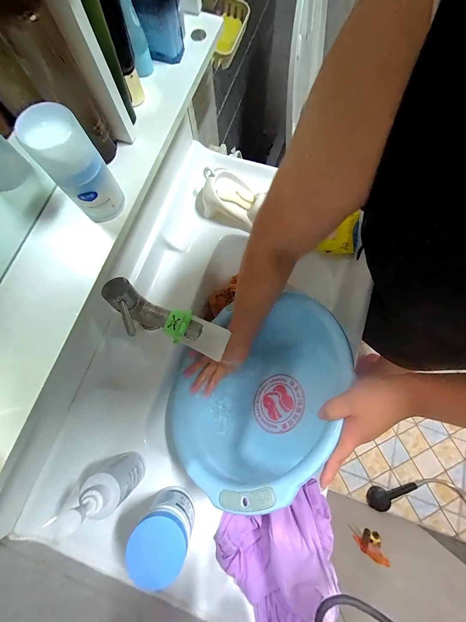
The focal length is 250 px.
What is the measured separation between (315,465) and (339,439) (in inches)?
1.63

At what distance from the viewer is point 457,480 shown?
1.103 meters

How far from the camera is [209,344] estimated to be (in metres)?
0.447

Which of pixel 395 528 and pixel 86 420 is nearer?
pixel 86 420

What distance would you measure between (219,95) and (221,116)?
6.2 centimetres

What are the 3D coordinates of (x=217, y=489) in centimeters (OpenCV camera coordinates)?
(-2.1, 24.8, 34.8)

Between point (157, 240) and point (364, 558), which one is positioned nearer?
point (157, 240)

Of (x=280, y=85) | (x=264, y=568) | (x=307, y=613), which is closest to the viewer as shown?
(x=307, y=613)

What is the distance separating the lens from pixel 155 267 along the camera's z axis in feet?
1.779

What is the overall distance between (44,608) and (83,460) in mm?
174

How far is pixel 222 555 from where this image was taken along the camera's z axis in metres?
0.414

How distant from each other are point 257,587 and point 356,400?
1.212ft

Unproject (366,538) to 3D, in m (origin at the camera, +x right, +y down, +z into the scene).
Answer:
(0.390, 0.666, 0.733)

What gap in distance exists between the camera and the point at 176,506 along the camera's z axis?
381 millimetres

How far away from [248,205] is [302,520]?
0.583 metres

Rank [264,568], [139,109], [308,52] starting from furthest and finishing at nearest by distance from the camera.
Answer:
1. [308,52]
2. [264,568]
3. [139,109]

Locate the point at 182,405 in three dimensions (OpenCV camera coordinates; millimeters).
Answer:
(-107, 199, 528)

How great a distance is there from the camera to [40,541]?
39.4 cm

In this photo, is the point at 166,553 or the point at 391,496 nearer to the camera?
the point at 166,553

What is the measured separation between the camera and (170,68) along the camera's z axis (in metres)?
0.321

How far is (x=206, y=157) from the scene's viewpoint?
0.541 m

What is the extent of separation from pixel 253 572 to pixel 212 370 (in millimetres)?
334

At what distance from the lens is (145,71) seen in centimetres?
31.6
